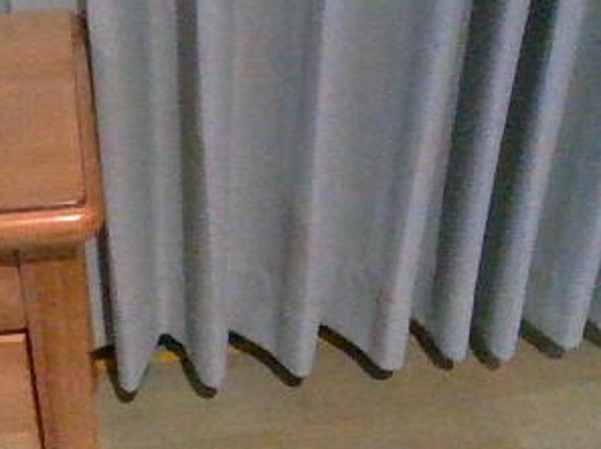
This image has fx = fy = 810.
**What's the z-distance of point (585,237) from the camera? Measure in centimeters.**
108.7 cm.

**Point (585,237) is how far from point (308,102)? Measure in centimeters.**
45.1 cm.

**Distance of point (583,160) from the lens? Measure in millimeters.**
1040 mm.

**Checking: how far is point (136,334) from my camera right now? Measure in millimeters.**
954 mm.

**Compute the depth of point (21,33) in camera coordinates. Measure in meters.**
0.676 m.

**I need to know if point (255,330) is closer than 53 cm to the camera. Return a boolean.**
False

